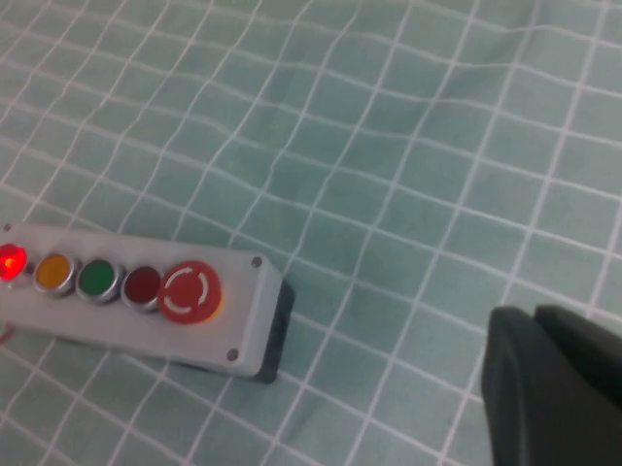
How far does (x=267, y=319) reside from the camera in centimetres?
35.2

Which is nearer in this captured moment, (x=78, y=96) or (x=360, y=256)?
(x=360, y=256)

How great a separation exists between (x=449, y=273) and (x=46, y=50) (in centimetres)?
44.6

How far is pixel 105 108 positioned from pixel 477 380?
0.385 meters

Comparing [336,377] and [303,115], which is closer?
[336,377]

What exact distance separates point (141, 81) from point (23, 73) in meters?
0.135

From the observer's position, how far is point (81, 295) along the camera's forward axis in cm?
36.2

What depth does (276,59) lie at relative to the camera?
1.634 ft

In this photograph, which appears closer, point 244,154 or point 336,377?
point 336,377

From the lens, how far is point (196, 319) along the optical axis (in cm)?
32.8

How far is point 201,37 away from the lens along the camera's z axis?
0.530m

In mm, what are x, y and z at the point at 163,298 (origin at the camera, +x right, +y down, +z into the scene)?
(-78, 33, 331)

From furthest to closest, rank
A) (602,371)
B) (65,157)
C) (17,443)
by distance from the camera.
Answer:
(65,157), (17,443), (602,371)

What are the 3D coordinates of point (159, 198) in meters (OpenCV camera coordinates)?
(-0.114, -0.033, 0.469)

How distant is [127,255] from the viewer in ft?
1.202

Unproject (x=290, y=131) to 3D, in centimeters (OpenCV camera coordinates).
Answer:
(-1.0, -8.6, 46.4)

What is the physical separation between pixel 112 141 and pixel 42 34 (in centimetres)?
17.3

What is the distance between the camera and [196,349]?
334 millimetres

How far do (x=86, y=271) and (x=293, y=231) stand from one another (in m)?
0.145

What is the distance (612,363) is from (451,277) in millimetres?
298

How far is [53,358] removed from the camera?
0.435m

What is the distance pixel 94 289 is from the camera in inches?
14.10

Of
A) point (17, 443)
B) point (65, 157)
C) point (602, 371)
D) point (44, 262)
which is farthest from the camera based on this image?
point (65, 157)
